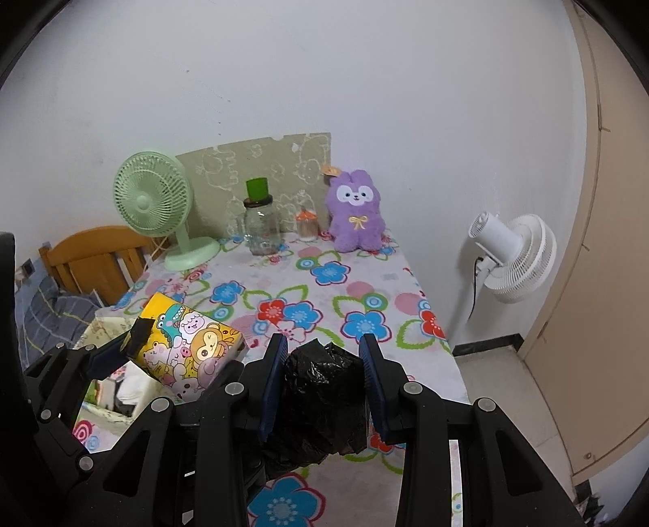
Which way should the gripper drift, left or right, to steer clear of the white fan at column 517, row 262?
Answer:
left
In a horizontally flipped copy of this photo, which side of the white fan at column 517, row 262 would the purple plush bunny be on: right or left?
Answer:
right
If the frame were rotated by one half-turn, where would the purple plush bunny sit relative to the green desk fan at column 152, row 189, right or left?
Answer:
left
